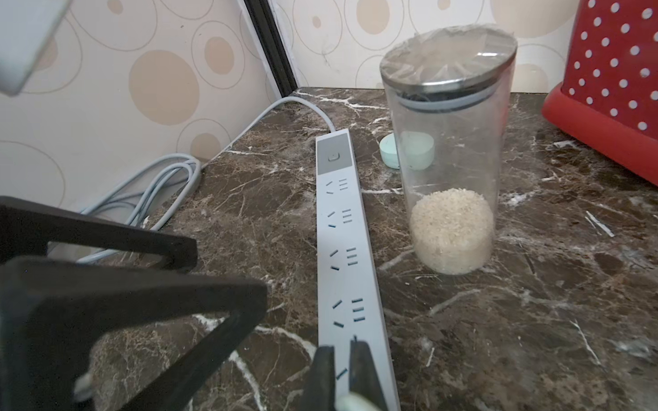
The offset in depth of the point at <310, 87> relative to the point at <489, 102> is forty-three centimetres.
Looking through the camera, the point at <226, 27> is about fifty-three centimetres away.
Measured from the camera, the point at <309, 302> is twenty-six centimetres away.
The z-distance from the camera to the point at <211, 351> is eleven centimetres.
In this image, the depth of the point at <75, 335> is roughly seven centimetres.
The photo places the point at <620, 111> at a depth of twenty-three centimetres.
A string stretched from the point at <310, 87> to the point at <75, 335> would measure fifty-six centimetres.
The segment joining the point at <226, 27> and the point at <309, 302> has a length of forty-nine centimetres.
